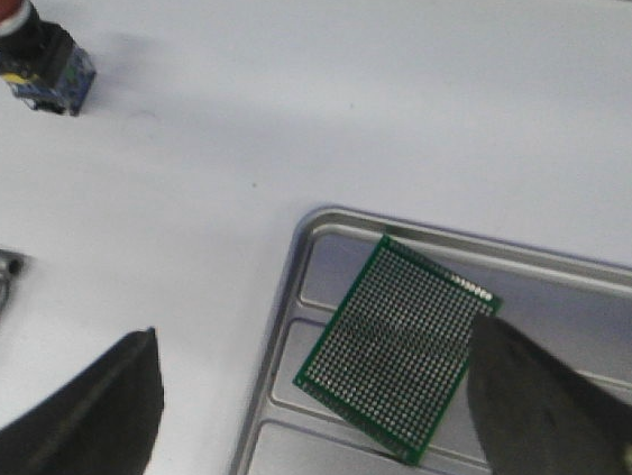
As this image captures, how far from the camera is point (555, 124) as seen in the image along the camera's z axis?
0.937ft

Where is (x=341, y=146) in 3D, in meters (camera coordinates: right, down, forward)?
(0.014, -0.048, 0.291)

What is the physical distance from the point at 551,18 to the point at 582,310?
16.8 centimetres

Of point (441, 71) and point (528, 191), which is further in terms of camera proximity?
point (441, 71)

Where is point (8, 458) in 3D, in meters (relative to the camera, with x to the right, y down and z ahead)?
(-0.039, 0.028, 0.071)

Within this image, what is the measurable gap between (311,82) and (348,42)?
3.5 cm

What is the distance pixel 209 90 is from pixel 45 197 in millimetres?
106

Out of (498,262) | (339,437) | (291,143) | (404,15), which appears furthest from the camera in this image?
(404,15)

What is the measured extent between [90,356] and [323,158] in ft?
0.487

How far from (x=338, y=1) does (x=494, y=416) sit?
0.938ft

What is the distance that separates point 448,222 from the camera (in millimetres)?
269

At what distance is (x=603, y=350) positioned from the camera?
24.0cm

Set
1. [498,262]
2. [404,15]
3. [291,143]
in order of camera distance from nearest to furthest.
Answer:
[498,262] → [291,143] → [404,15]

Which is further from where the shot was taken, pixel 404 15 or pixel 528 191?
pixel 404 15

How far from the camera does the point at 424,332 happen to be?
0.247 meters

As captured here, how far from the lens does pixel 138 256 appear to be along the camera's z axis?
276 mm

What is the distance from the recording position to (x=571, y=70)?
297mm

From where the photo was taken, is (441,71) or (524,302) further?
(441,71)

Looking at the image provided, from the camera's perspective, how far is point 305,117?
300 millimetres

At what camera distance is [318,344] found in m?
0.248

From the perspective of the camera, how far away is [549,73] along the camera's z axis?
0.298 meters

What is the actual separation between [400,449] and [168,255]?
13.9 centimetres

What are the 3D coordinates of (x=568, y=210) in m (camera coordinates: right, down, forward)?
(0.120, -0.013, 0.267)
